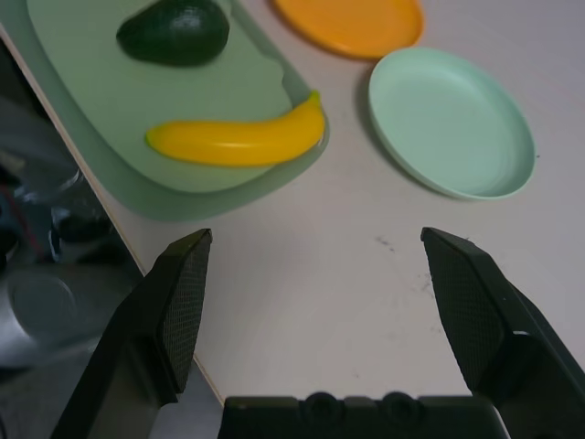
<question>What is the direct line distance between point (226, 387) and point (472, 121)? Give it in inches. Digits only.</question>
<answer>14.3</answer>
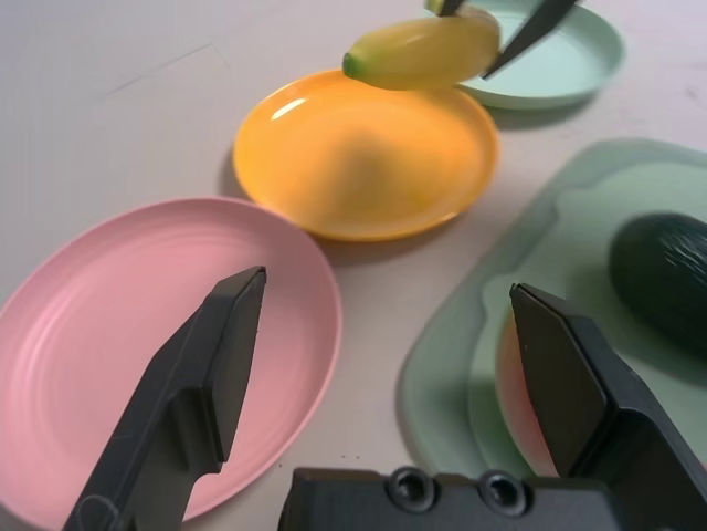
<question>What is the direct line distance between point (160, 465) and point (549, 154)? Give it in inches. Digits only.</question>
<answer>13.3</answer>
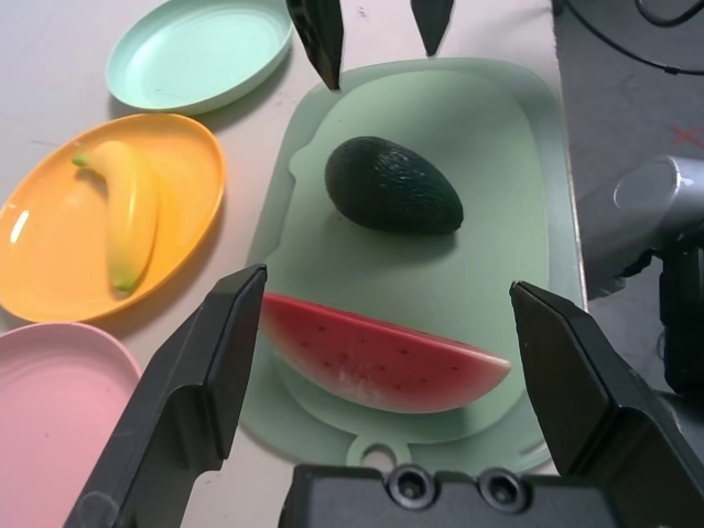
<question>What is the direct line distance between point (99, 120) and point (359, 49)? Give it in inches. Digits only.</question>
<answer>10.7</answer>
